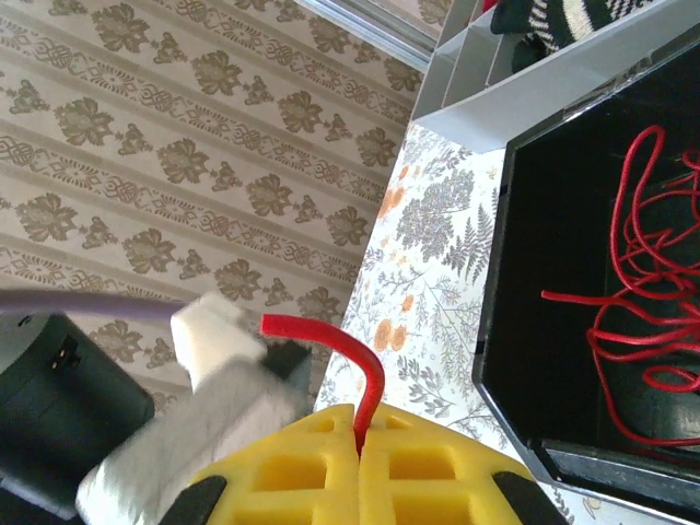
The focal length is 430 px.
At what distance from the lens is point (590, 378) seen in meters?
0.23

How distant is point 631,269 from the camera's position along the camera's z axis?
0.763ft

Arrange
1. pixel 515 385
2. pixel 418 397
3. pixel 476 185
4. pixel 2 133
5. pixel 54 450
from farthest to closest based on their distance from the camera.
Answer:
pixel 2 133 → pixel 476 185 → pixel 418 397 → pixel 515 385 → pixel 54 450

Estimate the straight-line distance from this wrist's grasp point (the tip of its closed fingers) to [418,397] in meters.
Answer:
0.31

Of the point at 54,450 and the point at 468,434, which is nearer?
the point at 54,450

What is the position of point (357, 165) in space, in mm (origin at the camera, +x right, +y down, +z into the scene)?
(6, -160, 712)

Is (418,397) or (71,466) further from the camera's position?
(418,397)

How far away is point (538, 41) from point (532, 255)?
14.1 cm

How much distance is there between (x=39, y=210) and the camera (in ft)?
1.89

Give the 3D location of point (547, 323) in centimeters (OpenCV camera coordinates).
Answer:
(10.2, 3.2, 22.4)

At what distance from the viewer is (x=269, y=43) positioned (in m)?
0.65

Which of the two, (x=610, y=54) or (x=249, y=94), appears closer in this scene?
(x=610, y=54)

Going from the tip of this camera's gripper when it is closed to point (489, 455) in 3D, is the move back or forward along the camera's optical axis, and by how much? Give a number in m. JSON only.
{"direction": "back", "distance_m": 0.026}

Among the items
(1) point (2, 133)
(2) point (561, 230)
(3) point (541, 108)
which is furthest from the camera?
(1) point (2, 133)

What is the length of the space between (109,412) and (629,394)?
0.23m

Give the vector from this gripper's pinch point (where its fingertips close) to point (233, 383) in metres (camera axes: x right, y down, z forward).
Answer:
(-0.028, -0.008, 0.003)

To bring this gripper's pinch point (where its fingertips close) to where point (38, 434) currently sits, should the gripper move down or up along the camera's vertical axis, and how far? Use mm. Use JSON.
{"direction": "down", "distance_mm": 18}

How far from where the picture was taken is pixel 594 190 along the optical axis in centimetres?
24.7

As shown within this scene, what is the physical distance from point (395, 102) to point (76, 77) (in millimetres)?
475

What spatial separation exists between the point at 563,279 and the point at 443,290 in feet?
0.59

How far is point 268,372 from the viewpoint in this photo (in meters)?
0.10

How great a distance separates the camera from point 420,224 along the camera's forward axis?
0.50 metres

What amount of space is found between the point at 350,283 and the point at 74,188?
0.43 m

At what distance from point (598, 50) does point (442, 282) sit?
23.9 centimetres

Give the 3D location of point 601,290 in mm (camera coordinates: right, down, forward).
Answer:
(143, 16, 244)

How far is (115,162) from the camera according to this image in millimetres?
600

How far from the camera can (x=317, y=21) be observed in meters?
0.67
